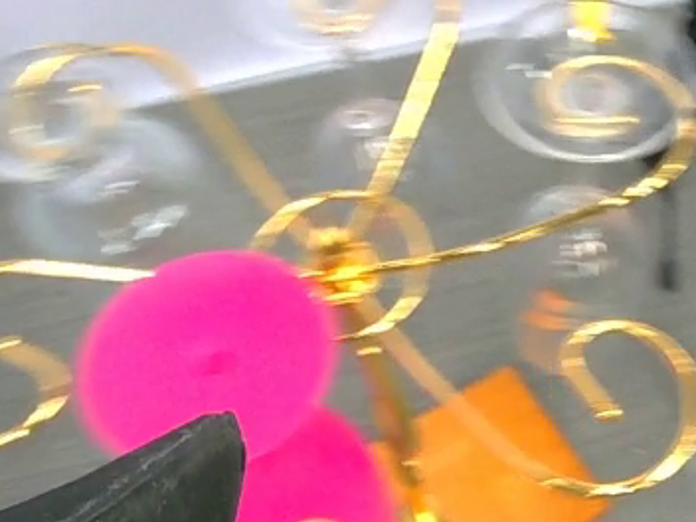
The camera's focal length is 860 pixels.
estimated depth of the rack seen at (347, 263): 28 centimetres.
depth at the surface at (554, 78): 28 centimetres.
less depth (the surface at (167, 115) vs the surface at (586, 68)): The surface at (586, 68).
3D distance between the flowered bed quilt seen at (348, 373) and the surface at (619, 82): Not in view.
